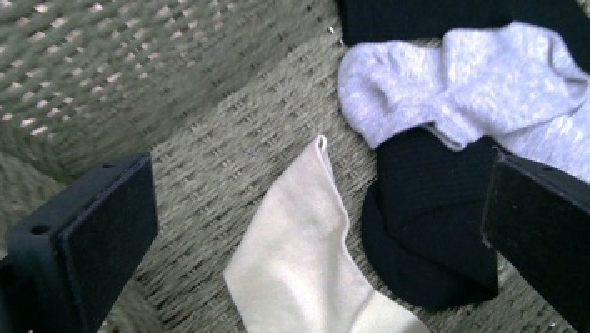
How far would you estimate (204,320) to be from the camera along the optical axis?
19.7 centimetres

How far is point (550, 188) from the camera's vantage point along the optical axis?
0.077 metres

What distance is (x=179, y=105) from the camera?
0.727 ft

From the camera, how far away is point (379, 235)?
0.200 m

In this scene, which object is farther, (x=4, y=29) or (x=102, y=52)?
(x=102, y=52)

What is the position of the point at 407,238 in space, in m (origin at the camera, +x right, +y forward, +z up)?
(0.062, 0.199, -0.040)

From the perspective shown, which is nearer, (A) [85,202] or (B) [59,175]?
(A) [85,202]

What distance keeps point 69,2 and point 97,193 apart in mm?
117

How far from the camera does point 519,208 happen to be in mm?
87

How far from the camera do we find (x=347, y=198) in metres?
0.213

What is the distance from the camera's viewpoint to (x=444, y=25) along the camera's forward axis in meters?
0.231

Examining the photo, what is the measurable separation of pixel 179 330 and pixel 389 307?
4.53 inches

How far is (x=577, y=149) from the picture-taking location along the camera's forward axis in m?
0.196

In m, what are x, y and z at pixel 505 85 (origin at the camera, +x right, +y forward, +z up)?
(0.120, 0.206, 0.046)

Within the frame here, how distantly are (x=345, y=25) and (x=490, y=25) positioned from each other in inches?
3.62

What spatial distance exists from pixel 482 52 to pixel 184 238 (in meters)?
0.212

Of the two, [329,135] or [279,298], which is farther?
[329,135]

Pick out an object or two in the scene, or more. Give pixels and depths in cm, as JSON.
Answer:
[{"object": "black sock", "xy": [432, 225], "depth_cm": 20.0}, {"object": "grey sock", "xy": [482, 94], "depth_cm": 20.4}, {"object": "cream sock", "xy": [317, 285], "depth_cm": 19.4}]
